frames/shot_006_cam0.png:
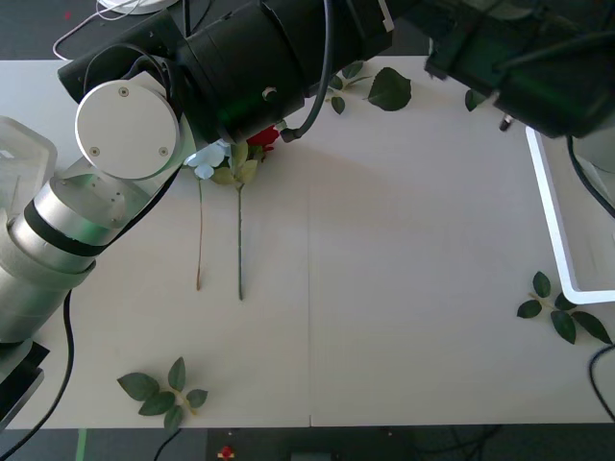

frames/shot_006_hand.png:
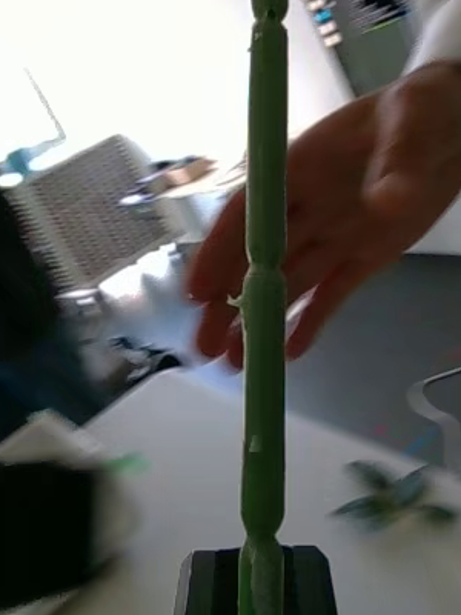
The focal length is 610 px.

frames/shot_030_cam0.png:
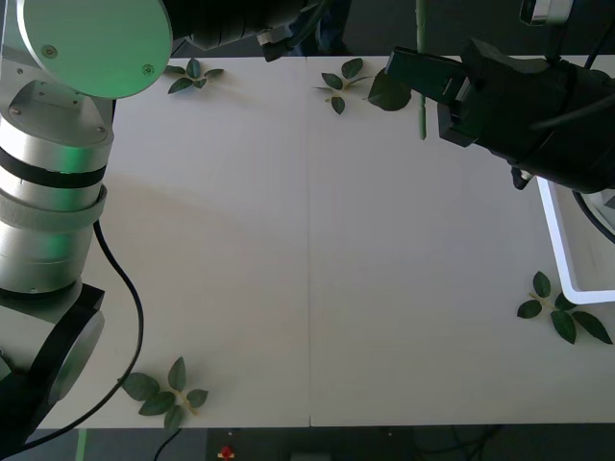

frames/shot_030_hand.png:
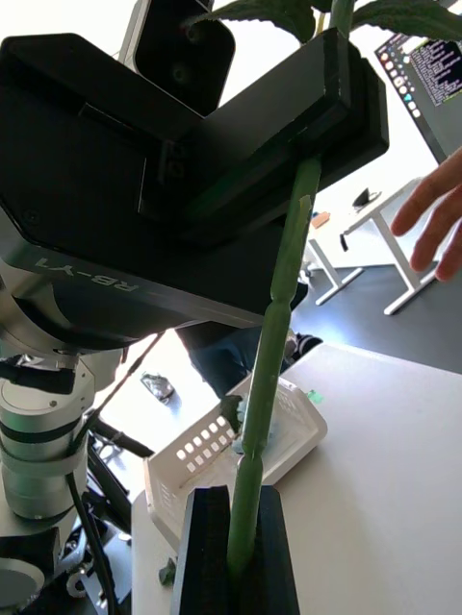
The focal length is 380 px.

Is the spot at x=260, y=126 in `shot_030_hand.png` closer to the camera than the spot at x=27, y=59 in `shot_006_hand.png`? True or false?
True.
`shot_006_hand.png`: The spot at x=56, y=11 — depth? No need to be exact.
3.9 m.
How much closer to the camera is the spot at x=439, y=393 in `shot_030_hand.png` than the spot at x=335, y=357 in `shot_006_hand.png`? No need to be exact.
1.8 m.
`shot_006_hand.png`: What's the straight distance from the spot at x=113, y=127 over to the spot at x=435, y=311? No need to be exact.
2.9 m.
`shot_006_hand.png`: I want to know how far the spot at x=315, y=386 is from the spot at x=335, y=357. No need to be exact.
0.2 m.
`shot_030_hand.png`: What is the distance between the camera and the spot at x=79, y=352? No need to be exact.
0.2 m.
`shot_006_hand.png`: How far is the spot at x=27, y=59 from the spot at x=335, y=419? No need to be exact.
3.5 m.
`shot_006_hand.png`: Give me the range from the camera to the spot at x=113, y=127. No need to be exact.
4.4 m.
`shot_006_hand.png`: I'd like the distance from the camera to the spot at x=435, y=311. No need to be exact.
2.4 m.
